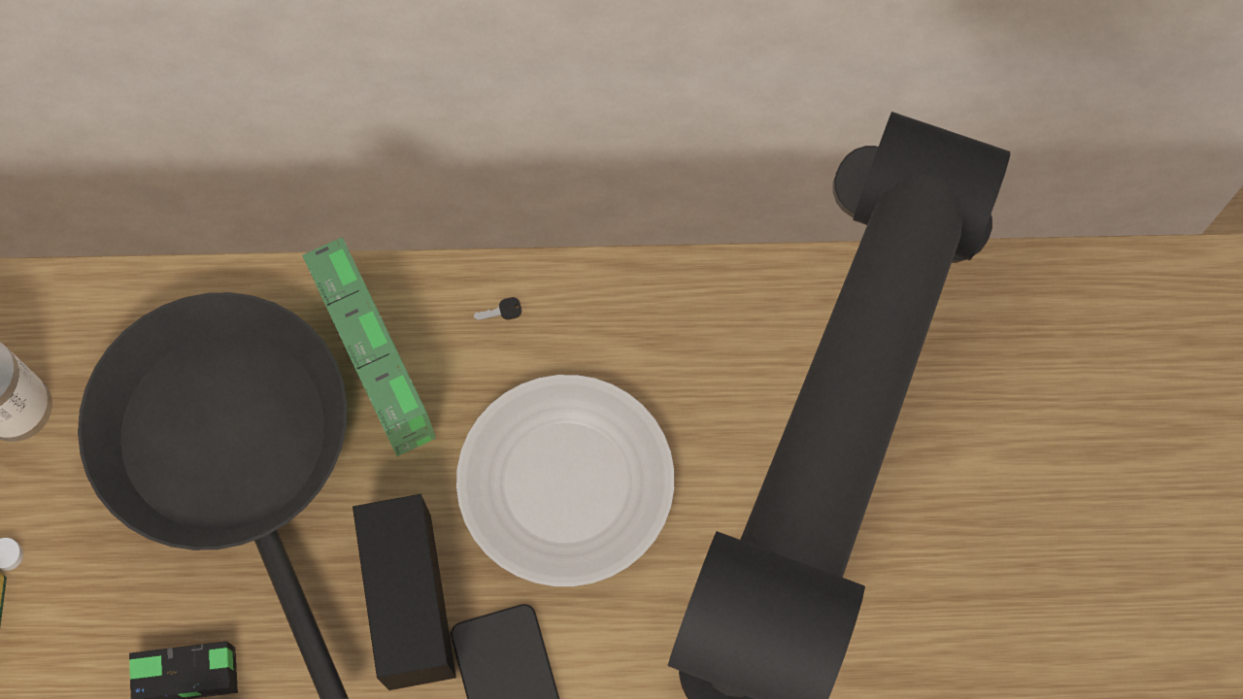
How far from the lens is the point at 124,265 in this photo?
164.1 centimetres

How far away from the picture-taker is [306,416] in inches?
62.62

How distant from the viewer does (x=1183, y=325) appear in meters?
1.62

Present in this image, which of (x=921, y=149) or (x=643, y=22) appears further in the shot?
(x=643, y=22)

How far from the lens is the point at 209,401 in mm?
1595

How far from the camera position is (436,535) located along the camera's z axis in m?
1.56

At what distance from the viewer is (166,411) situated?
5.222 ft

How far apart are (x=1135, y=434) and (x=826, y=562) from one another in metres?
0.79

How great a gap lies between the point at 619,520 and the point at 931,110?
1.882ft

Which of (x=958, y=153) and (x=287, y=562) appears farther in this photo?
(x=287, y=562)

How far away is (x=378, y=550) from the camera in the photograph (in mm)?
1470

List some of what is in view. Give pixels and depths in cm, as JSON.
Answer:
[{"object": "plate", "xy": [565, 481], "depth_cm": 157.1}]

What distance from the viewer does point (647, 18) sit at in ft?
5.28

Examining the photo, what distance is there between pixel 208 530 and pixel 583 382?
362 millimetres

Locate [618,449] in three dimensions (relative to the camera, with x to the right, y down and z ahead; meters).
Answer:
(-0.003, 0.091, 1.581)

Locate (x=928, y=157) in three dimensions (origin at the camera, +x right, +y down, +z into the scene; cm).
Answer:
(19.5, -12.1, 109.8)

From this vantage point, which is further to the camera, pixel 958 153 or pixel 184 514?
pixel 184 514

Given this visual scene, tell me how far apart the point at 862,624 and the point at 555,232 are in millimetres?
743
